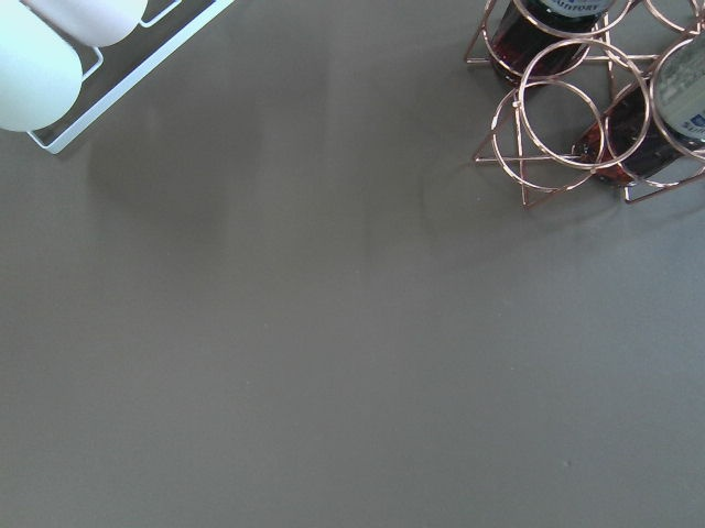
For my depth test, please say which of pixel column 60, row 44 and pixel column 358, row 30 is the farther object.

Pixel column 358, row 30

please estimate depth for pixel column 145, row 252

16.5 inches

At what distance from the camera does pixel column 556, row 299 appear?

16.9 inches

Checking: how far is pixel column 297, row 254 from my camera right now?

16.7 inches

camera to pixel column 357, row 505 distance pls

15.9 inches

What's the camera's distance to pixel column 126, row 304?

16.3 inches

